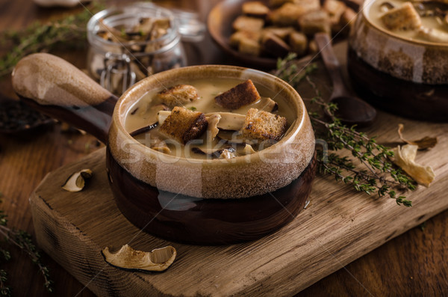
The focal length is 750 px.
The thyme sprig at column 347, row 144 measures 1.7 in across.
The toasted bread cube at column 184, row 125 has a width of 0.9 in.
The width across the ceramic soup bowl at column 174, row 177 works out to 4.4 in.
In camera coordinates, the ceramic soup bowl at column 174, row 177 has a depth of 17.6 in.
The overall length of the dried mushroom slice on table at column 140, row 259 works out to 1.7 in.
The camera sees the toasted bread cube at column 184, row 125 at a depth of 18.7 in.
